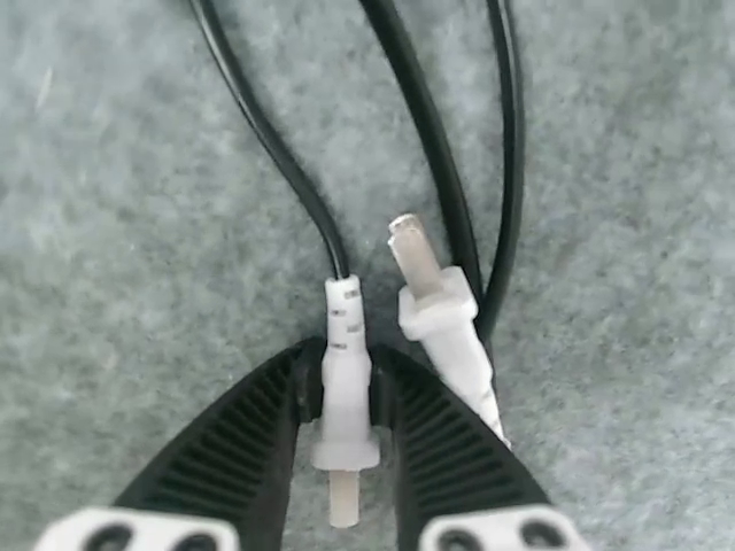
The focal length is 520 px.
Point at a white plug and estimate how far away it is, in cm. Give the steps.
Pixel: (346, 450)
Endpoints: (346, 279), (346, 526)
Span in pixels = 526 - 279 = 247 px
Actual span ~ 5.4 cm
Distance from the camera = focal length * actual span / span in pixels = 520 * 5.4 / 247 = 11.4 cm
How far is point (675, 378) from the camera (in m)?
0.14
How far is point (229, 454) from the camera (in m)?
0.09
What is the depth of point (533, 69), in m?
0.10
